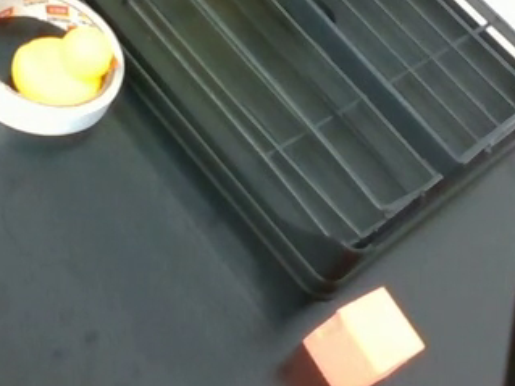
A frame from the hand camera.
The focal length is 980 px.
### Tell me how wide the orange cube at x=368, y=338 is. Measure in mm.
Just about 53 mm.

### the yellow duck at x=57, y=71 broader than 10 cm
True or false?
False

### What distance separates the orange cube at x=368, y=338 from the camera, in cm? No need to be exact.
About 49 cm.

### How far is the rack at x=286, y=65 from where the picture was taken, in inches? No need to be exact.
It's 25 in away.

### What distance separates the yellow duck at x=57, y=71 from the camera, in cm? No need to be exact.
It's about 52 cm away.

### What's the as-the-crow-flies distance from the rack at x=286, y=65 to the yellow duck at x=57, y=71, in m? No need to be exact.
It comes to 0.17 m.

